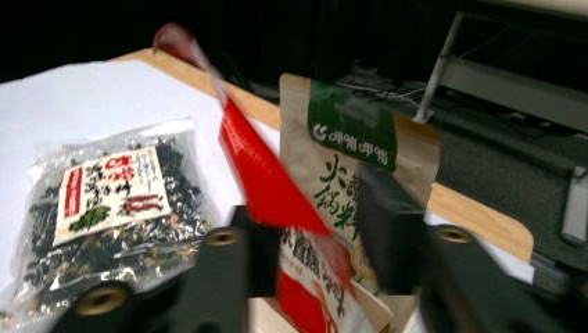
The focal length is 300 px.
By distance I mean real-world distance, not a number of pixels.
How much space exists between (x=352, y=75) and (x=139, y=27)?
1.34 meters

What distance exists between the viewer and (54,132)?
423 millimetres

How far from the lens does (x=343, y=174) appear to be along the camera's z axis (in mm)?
206

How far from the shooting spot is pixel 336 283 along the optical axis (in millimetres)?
158

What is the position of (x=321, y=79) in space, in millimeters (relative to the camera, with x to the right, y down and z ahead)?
(164, -519, 1805)

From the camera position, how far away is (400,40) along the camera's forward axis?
1898 mm

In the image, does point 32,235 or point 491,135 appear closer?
point 32,235

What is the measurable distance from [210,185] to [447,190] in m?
0.31

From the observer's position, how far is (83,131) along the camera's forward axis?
0.43 m

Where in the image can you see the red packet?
[268, 181]

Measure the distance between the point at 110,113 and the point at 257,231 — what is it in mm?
485

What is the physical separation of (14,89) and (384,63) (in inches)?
77.64

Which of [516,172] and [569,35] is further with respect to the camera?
[516,172]

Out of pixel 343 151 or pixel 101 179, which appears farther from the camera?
pixel 101 179

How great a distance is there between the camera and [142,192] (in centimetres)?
31.5

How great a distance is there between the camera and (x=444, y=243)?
6.4cm

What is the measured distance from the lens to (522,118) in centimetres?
174.5

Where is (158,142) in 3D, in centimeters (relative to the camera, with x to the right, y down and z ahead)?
(-17.6, -3.2, 39.2)
